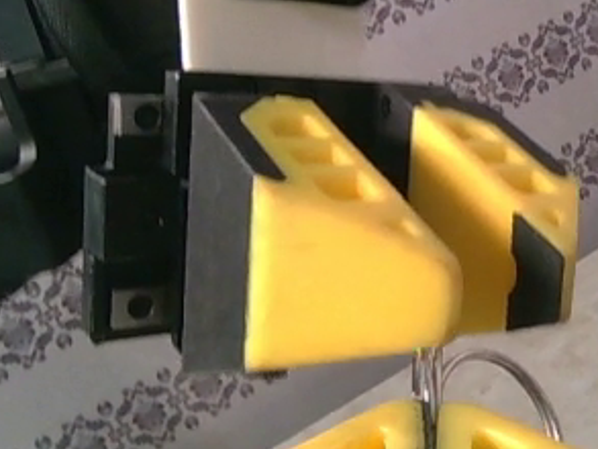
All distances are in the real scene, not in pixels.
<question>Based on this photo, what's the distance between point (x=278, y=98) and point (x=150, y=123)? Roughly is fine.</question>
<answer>Roughly 3 centimeters.</answer>
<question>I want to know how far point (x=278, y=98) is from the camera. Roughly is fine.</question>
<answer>Roughly 18 centimeters.</answer>
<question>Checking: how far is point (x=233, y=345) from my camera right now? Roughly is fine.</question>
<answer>Roughly 15 centimeters.</answer>
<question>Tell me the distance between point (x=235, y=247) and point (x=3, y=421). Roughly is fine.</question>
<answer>Roughly 71 centimeters.</answer>
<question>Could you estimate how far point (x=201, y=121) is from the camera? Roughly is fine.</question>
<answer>Roughly 16 centimeters.</answer>
